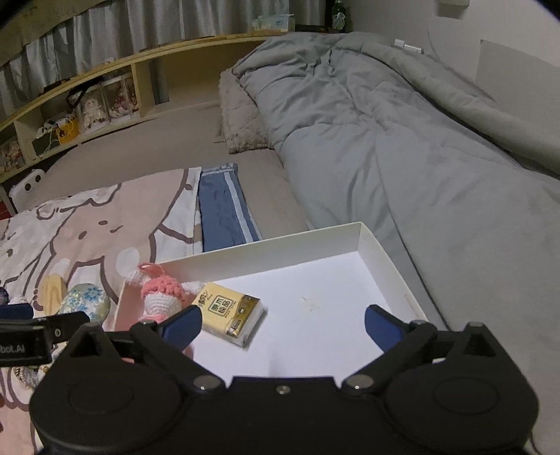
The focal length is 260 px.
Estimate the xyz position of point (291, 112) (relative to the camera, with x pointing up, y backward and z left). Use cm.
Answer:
(28.6, -52.0, -1.0)

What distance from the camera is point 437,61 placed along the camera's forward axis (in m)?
0.531

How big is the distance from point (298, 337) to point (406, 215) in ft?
0.613

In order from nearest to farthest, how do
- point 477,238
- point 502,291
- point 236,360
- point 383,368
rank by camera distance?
point 383,368 → point 502,291 → point 477,238 → point 236,360

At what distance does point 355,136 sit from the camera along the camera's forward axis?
427mm

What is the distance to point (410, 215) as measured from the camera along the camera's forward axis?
279mm

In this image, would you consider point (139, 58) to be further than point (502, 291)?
Yes

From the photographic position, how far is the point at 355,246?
1.140 ft

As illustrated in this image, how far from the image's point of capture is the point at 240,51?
0.976 meters

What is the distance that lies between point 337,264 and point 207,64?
117.4 centimetres

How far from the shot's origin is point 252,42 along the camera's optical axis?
959 mm

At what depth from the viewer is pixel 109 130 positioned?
847 millimetres

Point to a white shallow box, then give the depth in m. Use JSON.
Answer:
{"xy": [327, 309], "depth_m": 0.293}

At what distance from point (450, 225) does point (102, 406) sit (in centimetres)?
29.5

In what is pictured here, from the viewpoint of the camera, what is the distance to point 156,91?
39.71 inches

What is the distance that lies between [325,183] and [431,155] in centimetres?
16.8

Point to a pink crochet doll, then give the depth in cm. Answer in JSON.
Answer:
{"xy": [161, 294], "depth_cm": 26.1}

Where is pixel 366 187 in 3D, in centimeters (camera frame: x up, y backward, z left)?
(7.9, -34.8, -11.2)

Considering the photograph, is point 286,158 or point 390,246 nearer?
point 390,246

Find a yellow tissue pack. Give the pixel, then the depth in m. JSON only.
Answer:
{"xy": [229, 312], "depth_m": 0.265}
